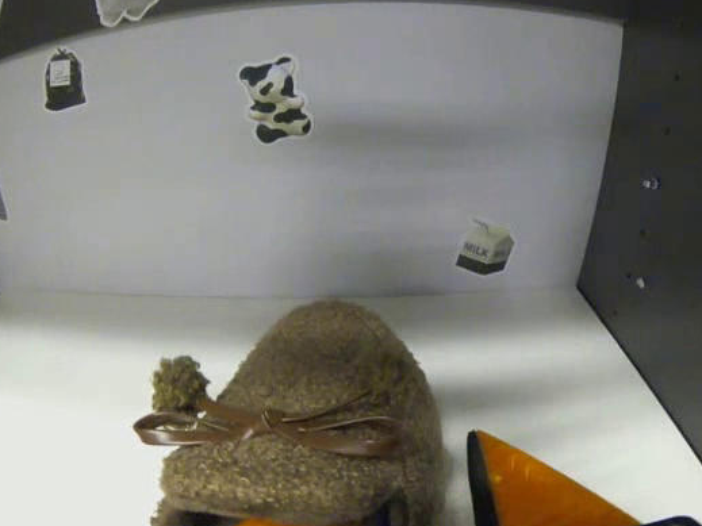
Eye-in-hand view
Pixel (245, 22) is how far from the camera, in metres? Just the number.
0.201
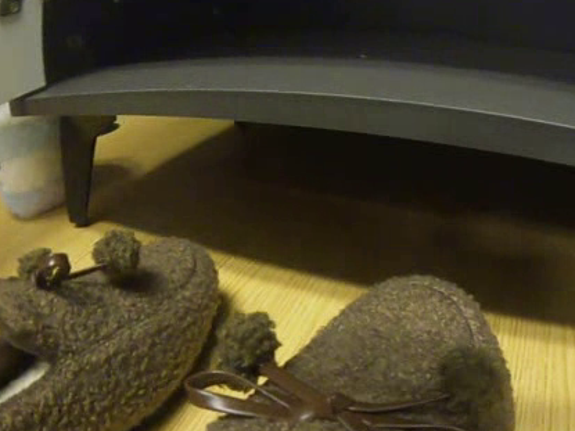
The shoe cabinet at (456, 111) is how far from the camera, in metres? Just the number.
0.151
